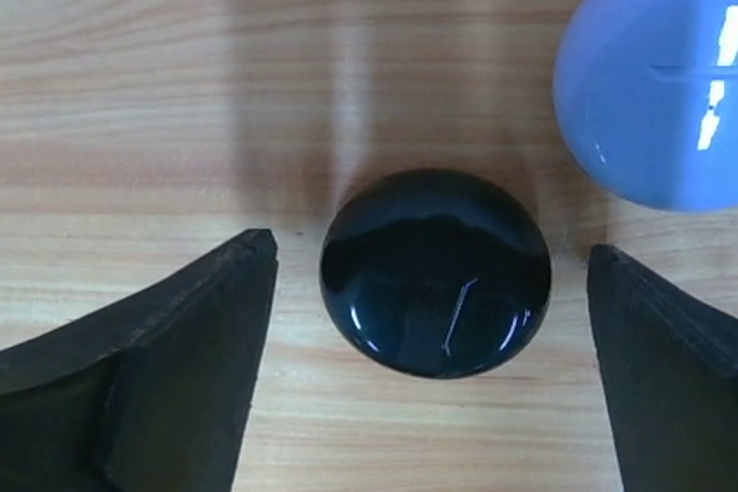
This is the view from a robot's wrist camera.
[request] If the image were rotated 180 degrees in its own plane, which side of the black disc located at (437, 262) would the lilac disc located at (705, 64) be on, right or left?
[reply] left
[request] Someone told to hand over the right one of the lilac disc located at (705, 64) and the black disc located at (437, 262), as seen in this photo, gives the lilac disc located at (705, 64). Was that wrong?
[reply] no
